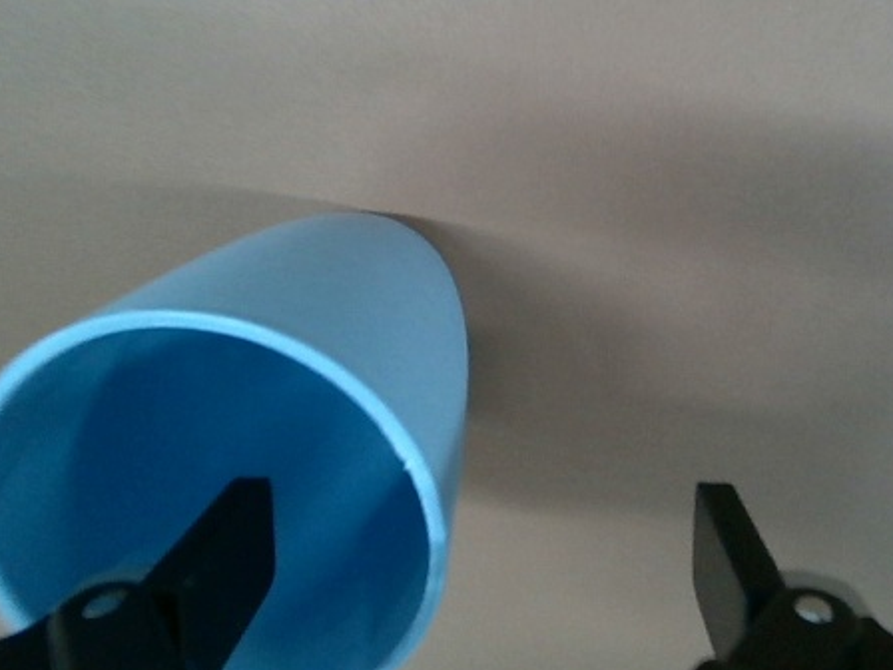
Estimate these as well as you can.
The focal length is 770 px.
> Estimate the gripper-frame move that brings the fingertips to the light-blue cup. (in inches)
Left 3.0 in / up 0.7 in / back 0.1 in
